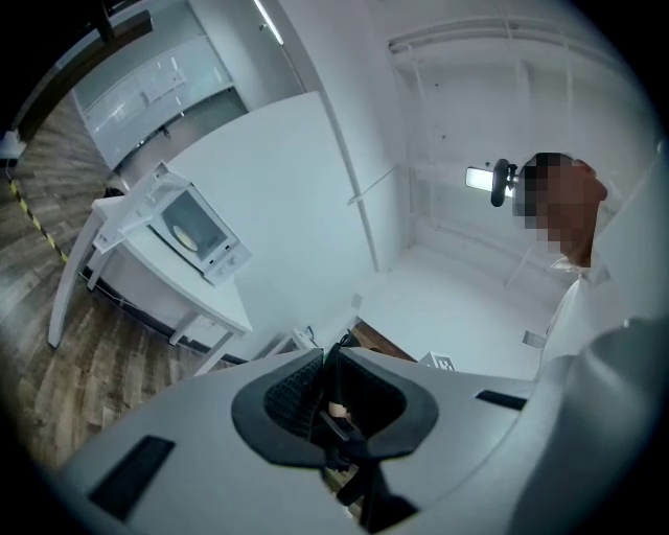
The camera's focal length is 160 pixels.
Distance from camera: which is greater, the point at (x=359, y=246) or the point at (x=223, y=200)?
The point at (x=359, y=246) is further away.

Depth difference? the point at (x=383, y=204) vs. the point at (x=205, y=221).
121 cm.

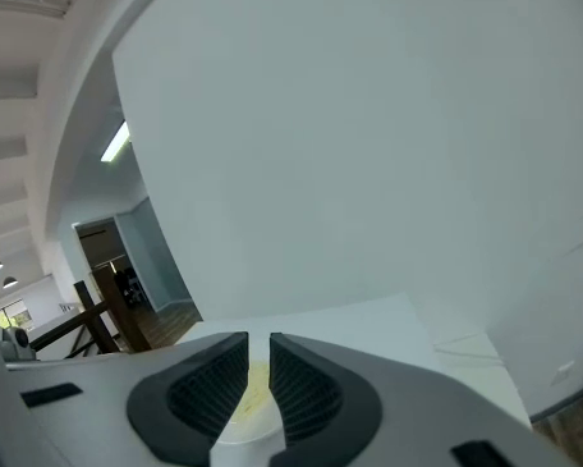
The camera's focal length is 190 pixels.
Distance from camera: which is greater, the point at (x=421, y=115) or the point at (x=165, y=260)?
The point at (x=165, y=260) is further away.

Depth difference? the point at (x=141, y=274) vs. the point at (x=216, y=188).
290 cm.

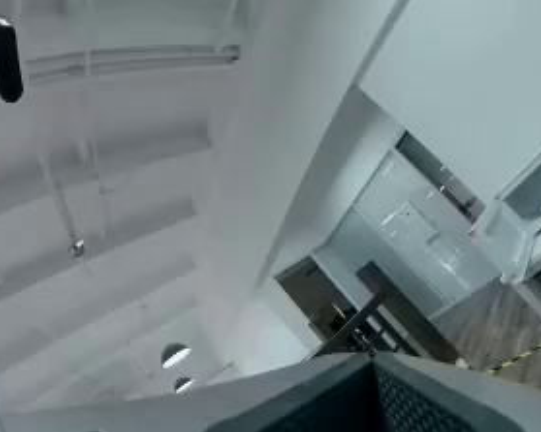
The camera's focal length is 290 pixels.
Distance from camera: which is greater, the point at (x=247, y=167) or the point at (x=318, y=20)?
The point at (x=247, y=167) is further away.

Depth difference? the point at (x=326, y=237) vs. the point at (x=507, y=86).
434 cm.

